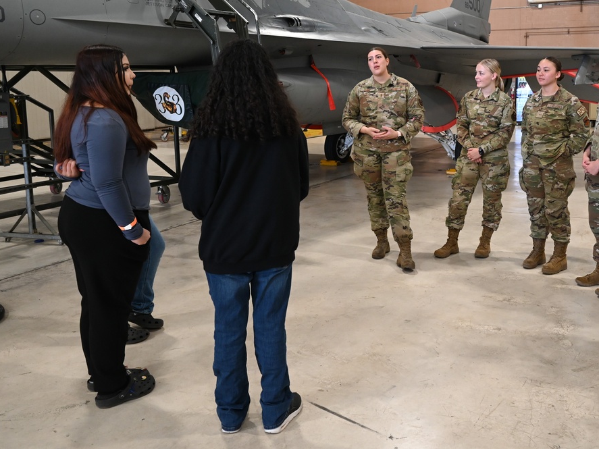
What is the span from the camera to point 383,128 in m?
4.97

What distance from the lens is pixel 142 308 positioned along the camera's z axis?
3887mm

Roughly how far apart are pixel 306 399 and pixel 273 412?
1.20 ft

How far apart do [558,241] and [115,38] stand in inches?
181

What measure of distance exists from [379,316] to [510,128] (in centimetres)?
214

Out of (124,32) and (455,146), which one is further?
(455,146)

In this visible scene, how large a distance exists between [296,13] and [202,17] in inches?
103

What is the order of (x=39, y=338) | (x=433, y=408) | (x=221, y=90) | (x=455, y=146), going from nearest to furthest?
(x=221, y=90) < (x=433, y=408) < (x=39, y=338) < (x=455, y=146)

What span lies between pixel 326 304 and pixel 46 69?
484 centimetres

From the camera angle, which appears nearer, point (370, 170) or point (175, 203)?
point (370, 170)

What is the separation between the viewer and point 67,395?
3.15 metres

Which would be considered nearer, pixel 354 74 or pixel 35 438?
pixel 35 438

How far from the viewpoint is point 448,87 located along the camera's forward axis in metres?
10.9

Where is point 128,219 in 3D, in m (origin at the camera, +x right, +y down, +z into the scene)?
(-0.77, -0.02, 2.68)

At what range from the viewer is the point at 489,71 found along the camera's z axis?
495cm

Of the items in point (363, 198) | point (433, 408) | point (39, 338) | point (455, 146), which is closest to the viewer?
point (433, 408)

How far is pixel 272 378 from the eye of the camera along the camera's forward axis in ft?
8.78

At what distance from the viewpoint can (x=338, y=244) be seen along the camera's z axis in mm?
5930

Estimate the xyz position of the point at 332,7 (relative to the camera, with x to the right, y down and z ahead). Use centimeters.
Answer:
(49, -323, 876)

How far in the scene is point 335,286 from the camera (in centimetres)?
473

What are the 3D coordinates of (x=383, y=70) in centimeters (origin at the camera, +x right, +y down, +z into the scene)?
(71, -130, 494)

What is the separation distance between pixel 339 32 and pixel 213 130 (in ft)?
21.7

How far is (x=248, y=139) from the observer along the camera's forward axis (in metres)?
2.37
